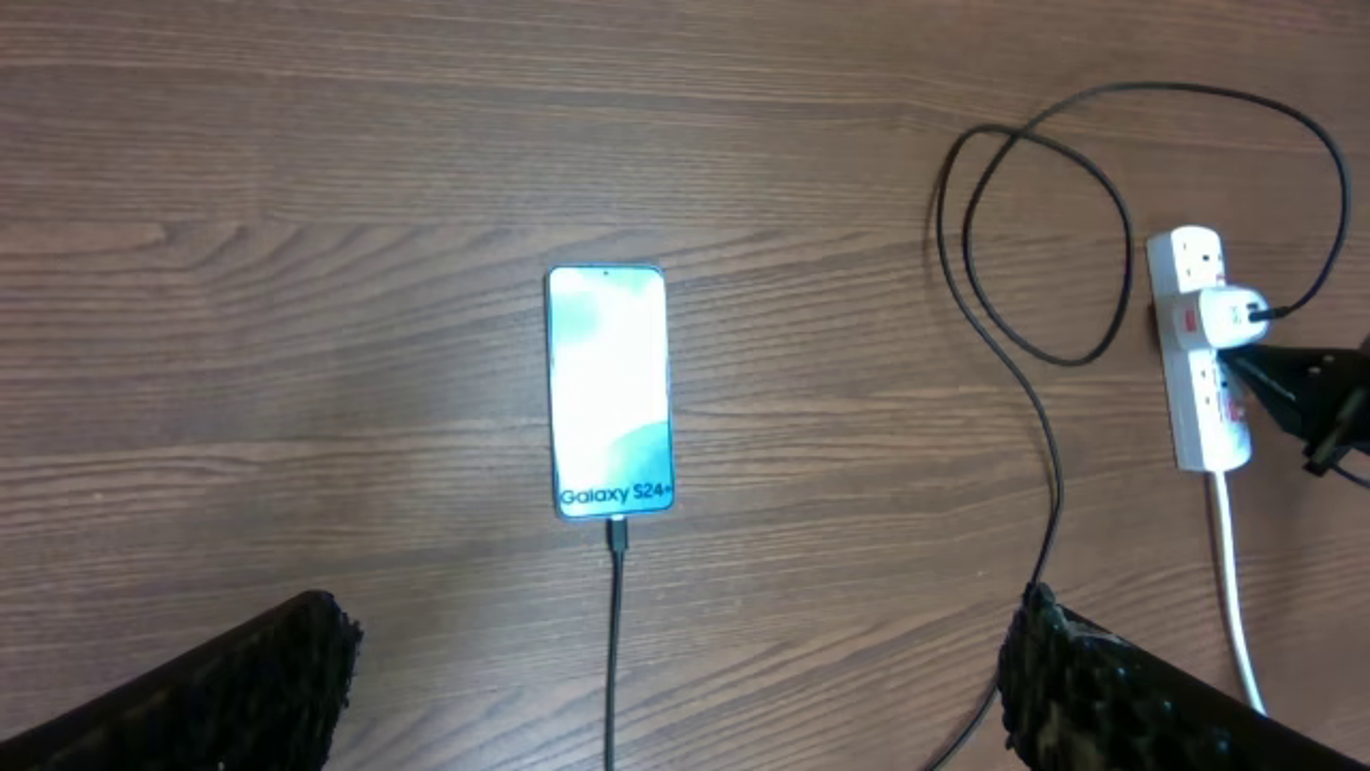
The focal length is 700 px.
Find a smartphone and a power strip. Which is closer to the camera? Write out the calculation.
Smartphone: pixel (606, 298), depth: about 44.6 cm
Power strip: pixel (1186, 264), depth: about 58.1 cm
Compare the depths: 44.6 < 58.1
Answer: smartphone
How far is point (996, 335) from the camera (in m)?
0.548
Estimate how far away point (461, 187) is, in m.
0.432
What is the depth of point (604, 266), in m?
0.448
